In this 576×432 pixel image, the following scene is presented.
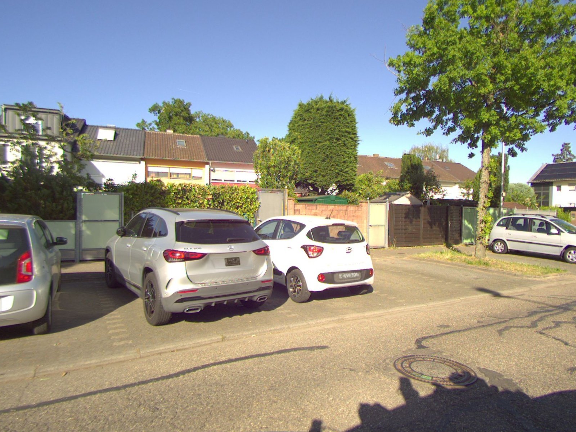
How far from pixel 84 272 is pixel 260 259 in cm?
490

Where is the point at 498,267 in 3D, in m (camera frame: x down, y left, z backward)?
(1.42, -6.04, -10.26)

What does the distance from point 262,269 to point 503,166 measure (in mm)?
21277

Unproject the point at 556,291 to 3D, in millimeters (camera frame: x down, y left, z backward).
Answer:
(1609, -5942, -7962)

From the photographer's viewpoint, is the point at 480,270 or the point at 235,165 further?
the point at 235,165

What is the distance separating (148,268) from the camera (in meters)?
5.14

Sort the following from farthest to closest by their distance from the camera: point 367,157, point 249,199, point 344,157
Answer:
1. point 367,157
2. point 344,157
3. point 249,199

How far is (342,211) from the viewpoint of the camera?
546 inches

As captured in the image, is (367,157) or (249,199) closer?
(249,199)

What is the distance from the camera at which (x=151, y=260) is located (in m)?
4.62

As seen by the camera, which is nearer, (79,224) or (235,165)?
(79,224)

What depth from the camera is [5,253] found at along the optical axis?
13.4 ft

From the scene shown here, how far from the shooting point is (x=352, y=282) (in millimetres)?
6540

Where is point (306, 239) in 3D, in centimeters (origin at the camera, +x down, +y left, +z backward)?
(39, -33, -625)

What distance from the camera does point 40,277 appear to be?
4379 millimetres

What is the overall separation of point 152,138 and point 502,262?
2814 cm

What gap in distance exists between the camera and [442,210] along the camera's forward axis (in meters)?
17.2

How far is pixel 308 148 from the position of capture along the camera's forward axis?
20.8 metres

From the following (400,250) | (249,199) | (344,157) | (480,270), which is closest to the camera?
(480,270)

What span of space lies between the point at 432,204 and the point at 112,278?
14.3m

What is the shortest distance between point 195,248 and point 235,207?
6994mm

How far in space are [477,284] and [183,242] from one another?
7035 millimetres

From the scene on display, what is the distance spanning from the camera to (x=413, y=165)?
824 inches
